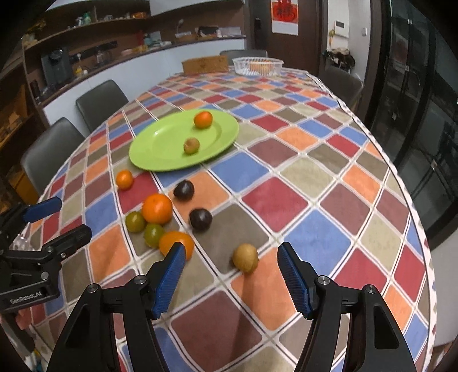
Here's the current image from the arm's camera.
**Question:** Is the tan fruit at pixel (245, 257) narrow enough to fit between gripper fingers opened all the way to 53 mm?
**Answer:** yes

**Question:** What 3D move in camera directions (left/right, up/down, forward/back) takes the tan fruit at pixel (245, 257) to the position of the green plate at pixel (160, 149)? In mm, please.
**Answer:** left: 150 mm, then up: 149 mm, then forward: 155 mm

